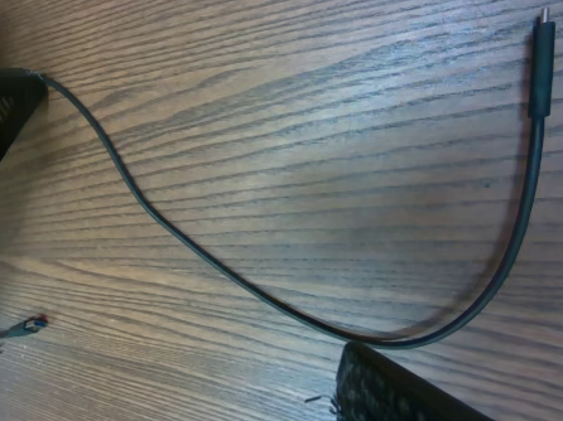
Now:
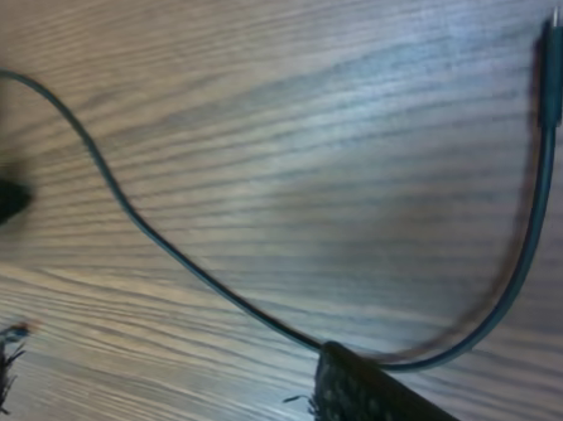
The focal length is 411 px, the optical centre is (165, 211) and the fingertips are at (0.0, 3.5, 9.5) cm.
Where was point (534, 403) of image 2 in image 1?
[531, 377]
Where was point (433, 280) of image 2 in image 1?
[433, 263]
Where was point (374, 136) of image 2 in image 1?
[377, 128]
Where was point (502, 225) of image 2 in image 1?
[497, 210]
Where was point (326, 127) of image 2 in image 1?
[331, 121]
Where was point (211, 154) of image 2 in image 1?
[222, 148]
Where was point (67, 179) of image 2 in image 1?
[83, 175]
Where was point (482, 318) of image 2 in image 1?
[475, 297]
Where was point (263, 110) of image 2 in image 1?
[270, 105]
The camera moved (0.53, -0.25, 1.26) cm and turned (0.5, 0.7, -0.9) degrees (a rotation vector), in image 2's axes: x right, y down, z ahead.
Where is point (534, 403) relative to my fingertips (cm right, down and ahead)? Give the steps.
Match in image 1: (531, 377)
Lens distortion: small
Corrected for the turn = (531, 377) rotated by (-0.5, -0.7, 0.9) degrees = (521, 385)
Disparity in y = 385 − 403 = -18 px
Pixels from centre = 385 − 211 = 174 px
Depth = (focal length × move down − pixels from centre × move ahead) / disparity = (411 × (-0.25) − 174 × 1.26) / (-18) = (-102.75 − 219.24) / (-18) = -321.99 / (-18) = 17.9 cm
Right of the camera ≈ 16.2 cm
Down from the camera ≈ 8.5 cm
Offset = (right, down, depth) − fingertips = (16.2, 8.5, 17.9) − (0.0, 3.5, 9.5) = (16.2, 5.0, 8.4) cm
Between the fingers? no
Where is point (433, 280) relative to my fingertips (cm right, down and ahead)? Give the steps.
Match in image 1: (433, 263)
Lens distortion: small
Corrected for the turn = (433, 263) rotated by (-0.5, -0.7, 0.9) degrees = (425, 270)
Disparity in y = 270 − 280 = -10 px
Pixels from centre = 270 − 211 = 59 px
Depth = (focal length × move down − pixels from centre × move ahead) / disparity = (411 × (-0.25) − 59 × 1.26) / (-10) = (-102.75 − 74.34) / (-10) = -177.09 / (-10) = 17.7 cm
Right of the camera ≈ 11.7 cm
Down from the camera ≈ 3.0 cm
Offset = (right, down, depth) − fingertips = (11.7, 3.0, 17.7) − (0.0, 3.5, 9.5) = (11.7, -0.5, 8.2) cm
Between the fingers? no
